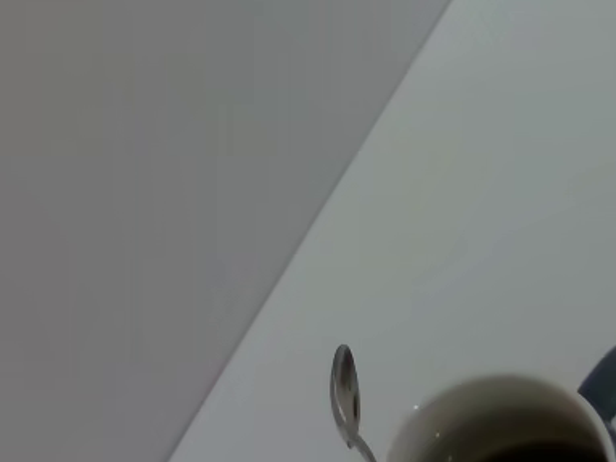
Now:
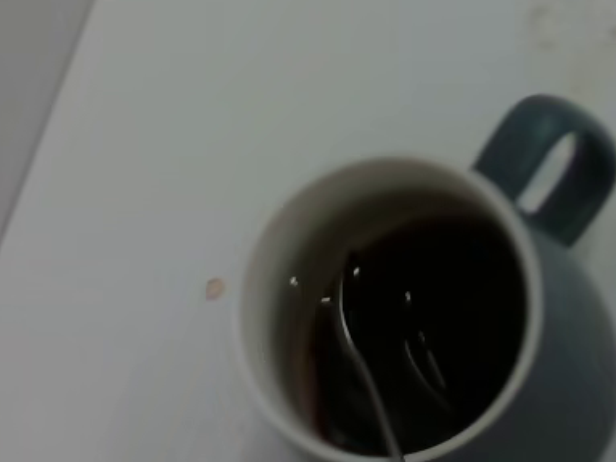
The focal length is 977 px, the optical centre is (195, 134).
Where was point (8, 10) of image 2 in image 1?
[274, 209]
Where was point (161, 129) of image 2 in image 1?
[384, 330]
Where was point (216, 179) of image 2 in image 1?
[426, 381]
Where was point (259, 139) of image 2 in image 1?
[470, 355]
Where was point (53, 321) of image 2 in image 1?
out of view
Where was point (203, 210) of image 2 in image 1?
[411, 405]
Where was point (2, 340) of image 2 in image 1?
out of view
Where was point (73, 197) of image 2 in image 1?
[298, 372]
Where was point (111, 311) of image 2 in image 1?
out of view
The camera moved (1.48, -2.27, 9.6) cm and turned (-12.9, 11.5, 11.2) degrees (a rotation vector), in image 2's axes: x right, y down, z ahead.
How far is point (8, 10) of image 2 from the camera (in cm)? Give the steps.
In image 1: (274, 209)
Lens distortion: small
Corrected for the turn = (274, 209) rotated by (12.9, -11.5, -11.2) degrees = (69, -9)
Shift in x = 69 - 8 = 61 px
Pixels from centre = 69 - 195 = -126 px
Depth = (focal length * move right - pixels from centre * move ahead) / shift = (977 * 1.48 - (-126) * 9.6) / 61 = (1445.96 - (-1209.6)) / 61 = 2655.56 / 61 = 43.5 cm
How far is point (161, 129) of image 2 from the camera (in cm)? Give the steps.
In image 1: (384, 330)
Lens distortion: small
Corrected for the turn = (384, 330) rotated by (12.9, -11.5, -11.2) degrees = (197, 86)
Shift in y = 86 - 129 = -43 px
Pixels from centre = 86 - 134 = -48 px
Depth = (focal length * move down - pixels from centre * move ahead) / shift = (977 * (-2.27) - (-48) * 9.6) / (-43) = (-2217.79 - (-460.8)) / (-43) = -1756.99 / (-43) = 40.9 cm
